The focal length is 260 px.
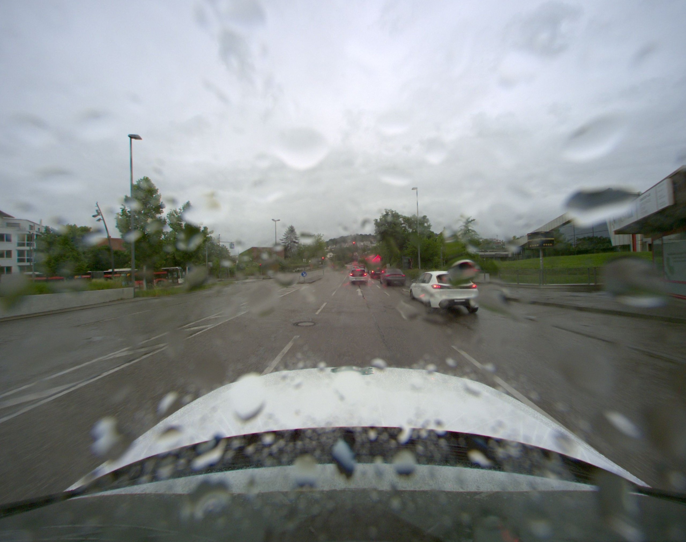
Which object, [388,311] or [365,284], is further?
[365,284]

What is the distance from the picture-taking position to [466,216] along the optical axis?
144ft

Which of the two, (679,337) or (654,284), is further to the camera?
(654,284)

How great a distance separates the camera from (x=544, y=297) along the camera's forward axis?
10.7 meters

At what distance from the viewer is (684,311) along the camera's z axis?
6.62m

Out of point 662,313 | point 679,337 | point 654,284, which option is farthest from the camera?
point 654,284

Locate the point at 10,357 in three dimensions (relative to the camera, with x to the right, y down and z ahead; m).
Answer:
(-6.23, 1.59, 5.02)

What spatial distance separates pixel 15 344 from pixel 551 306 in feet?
50.2

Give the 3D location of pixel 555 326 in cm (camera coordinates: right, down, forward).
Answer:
(551, 142, 663)

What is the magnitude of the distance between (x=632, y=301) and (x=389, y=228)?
33.2 metres

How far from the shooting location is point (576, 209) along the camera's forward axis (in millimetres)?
58060

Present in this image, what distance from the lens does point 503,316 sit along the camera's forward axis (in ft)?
27.0

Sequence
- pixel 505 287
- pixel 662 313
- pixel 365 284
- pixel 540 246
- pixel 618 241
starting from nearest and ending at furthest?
pixel 662 313
pixel 540 246
pixel 505 287
pixel 365 284
pixel 618 241

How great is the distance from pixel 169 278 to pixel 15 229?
41.6 m

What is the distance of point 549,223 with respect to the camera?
6432 cm

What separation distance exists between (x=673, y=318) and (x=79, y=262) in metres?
50.0

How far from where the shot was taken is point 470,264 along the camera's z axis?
44414 mm

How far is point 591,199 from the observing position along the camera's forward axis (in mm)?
55063

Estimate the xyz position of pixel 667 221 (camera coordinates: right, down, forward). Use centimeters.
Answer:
(1270, -192, 989)

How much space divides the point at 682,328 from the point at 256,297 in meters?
15.2

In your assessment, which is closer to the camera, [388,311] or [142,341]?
[142,341]

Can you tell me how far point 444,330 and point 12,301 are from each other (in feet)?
49.1

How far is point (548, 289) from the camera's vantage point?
48.8ft
